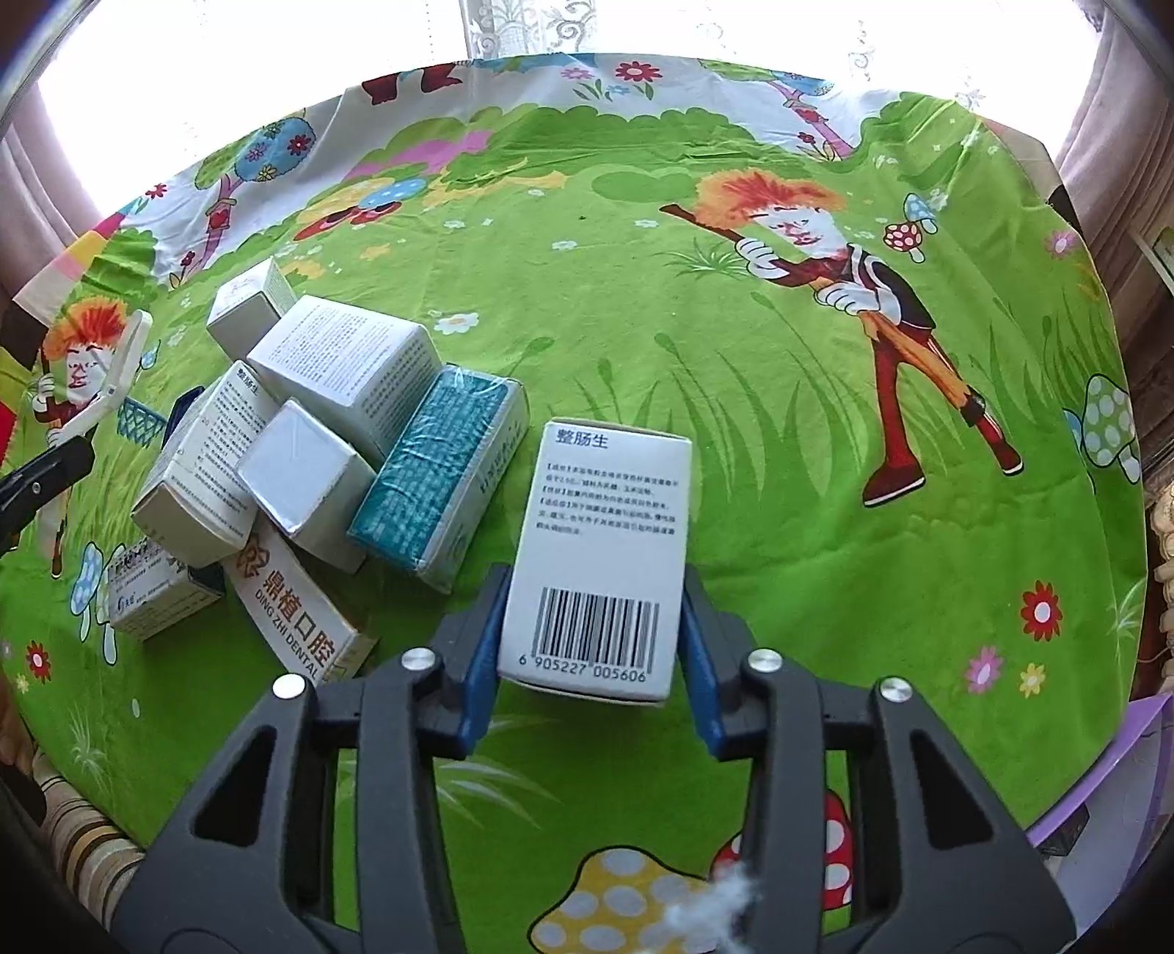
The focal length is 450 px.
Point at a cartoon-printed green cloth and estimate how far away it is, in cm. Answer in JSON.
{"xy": [734, 382], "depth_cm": 17.4}
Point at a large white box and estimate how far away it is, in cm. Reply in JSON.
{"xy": [345, 368], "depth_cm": 13.7}
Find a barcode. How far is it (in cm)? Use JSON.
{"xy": [597, 629], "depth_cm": 9.3}
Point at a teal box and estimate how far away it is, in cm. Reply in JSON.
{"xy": [434, 463], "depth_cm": 12.9}
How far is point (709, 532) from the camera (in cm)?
14.5
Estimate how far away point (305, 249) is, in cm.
25.2
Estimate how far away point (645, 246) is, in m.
0.222
